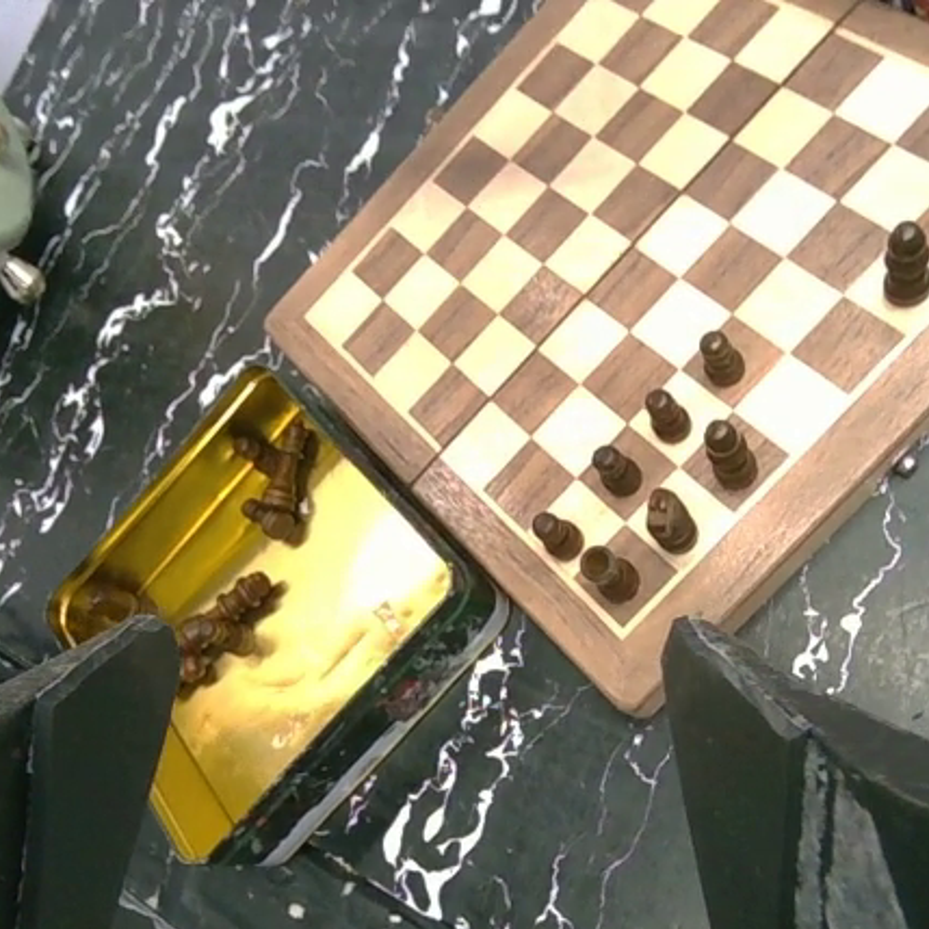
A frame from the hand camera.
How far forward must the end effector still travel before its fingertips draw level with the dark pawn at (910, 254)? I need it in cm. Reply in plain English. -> Along the tool axis, the dark pawn at (910, 254) sits beyond the tool tip by 19.7 cm.
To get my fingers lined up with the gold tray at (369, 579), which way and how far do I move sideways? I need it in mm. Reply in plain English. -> Taken left-right from the claw, the gold tray at (369, 579) is located 34 mm left.
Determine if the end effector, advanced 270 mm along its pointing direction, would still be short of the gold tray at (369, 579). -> No
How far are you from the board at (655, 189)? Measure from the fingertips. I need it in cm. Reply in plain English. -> Measured from the fingertips, the board at (655, 189) is 32.7 cm away.
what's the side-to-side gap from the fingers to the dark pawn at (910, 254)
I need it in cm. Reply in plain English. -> With respect to the gripper tips, the lateral displacement of the dark pawn at (910, 254) is 16.6 cm right.
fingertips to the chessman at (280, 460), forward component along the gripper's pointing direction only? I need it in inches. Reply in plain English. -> The fingertips would draw level with the chessman at (280, 460) after a forward move of 10.0 in.
